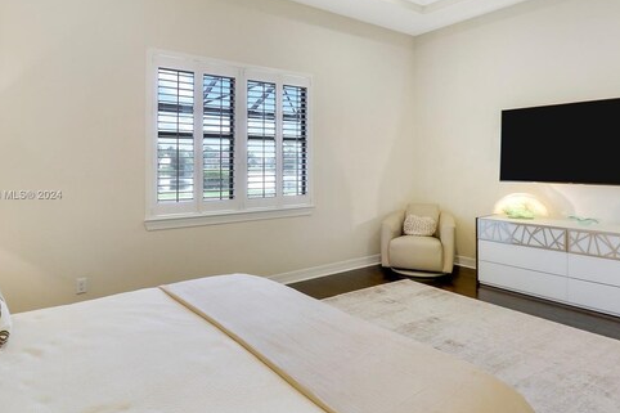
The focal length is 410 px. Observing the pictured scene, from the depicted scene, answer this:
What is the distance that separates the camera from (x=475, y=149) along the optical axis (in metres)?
4.98

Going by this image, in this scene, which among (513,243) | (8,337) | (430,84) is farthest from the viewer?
(430,84)

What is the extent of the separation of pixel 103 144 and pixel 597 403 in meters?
3.68

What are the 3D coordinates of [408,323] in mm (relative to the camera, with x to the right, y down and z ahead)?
(789, 935, 3322)

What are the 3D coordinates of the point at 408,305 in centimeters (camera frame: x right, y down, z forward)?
(89, 89, 374)

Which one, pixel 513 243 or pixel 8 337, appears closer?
pixel 8 337

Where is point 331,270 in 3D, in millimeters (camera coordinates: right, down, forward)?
(247, 743, 4796)

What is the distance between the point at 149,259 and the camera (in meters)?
3.57

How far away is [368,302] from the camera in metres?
3.80

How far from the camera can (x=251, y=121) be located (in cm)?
411

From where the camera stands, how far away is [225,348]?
5.08ft

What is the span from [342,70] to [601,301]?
343 centimetres

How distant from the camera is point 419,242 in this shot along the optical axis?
4653mm

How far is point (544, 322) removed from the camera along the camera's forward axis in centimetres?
334

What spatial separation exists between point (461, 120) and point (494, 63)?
0.74m

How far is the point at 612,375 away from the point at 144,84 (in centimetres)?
391

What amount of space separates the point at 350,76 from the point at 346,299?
8.54 ft

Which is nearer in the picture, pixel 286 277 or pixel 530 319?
pixel 530 319

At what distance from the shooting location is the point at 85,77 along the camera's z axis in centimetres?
316

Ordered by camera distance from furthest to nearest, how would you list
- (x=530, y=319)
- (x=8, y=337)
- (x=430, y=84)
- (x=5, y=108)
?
(x=430, y=84), (x=530, y=319), (x=5, y=108), (x=8, y=337)

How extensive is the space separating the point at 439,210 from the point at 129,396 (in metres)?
4.54

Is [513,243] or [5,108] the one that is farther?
[513,243]

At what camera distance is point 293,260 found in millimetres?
4494
